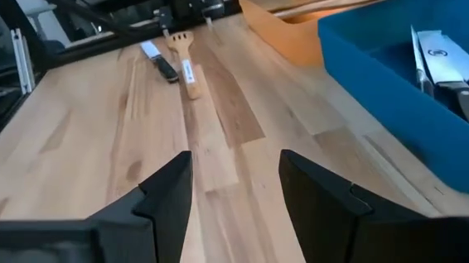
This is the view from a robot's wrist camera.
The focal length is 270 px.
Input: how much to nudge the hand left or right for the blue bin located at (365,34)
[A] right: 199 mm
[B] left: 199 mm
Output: A
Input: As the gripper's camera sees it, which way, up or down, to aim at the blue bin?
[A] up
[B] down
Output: A
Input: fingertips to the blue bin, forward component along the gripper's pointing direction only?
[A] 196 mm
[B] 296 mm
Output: B
